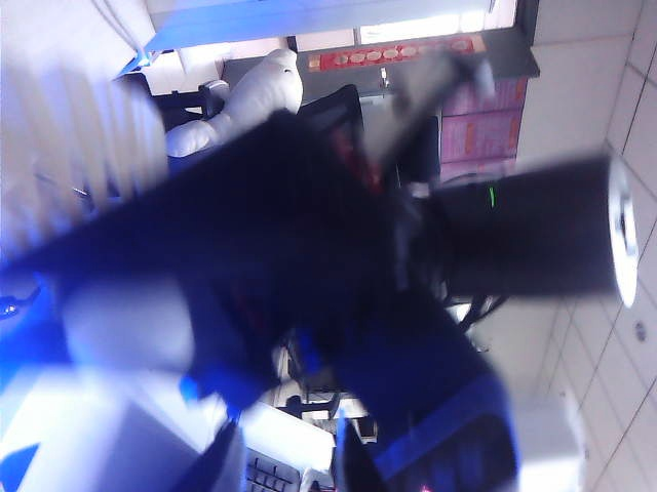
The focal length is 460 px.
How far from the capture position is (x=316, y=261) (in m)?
0.124

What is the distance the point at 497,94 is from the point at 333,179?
8.492 feet

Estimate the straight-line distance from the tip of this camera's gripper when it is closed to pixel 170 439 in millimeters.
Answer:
485

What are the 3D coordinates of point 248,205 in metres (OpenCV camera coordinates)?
(-0.023, -0.011, 0.122)

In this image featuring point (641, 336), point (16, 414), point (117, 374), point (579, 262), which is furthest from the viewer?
point (641, 336)

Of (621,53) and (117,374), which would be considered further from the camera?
(621,53)

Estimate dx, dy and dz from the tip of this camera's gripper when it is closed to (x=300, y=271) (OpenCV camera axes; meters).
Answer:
(-0.001, -0.031, 0.030)

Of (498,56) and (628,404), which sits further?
(628,404)

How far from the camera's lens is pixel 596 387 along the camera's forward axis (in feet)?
9.859

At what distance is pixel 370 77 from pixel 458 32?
0.529m

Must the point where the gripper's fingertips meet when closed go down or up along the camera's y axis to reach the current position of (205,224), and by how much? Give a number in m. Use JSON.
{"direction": "up", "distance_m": 0.044}

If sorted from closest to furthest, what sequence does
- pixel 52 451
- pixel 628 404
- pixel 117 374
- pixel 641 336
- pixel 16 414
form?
pixel 117 374, pixel 16 414, pixel 52 451, pixel 641 336, pixel 628 404

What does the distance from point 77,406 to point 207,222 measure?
0.331 m

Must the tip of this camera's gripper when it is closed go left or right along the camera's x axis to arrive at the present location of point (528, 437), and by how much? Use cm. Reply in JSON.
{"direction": "right", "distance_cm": 6.2}

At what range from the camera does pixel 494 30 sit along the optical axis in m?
2.359

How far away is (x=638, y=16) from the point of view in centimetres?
217.4

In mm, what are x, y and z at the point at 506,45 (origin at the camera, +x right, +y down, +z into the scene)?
(828, -988, 2291)

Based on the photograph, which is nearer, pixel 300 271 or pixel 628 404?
pixel 300 271

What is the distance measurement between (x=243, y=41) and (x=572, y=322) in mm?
3158

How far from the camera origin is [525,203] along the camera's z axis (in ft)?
0.611

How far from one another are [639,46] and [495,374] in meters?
2.687

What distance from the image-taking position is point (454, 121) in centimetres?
255.6

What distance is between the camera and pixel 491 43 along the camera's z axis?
231.9cm

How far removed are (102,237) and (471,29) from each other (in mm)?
2689

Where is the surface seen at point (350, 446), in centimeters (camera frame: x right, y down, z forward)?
(0.2, 3.6, 8.5)

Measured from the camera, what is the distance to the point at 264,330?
14.6cm

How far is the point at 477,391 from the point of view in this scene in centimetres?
12.7
